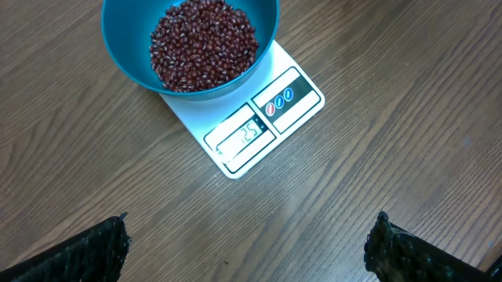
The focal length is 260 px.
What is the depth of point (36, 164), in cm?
31.1
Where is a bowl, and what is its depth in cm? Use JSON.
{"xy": [129, 16], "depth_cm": 26.6}
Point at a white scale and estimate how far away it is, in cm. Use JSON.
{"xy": [239, 124], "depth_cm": 29.9}
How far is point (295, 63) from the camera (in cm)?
31.3
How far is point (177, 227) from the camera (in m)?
0.29
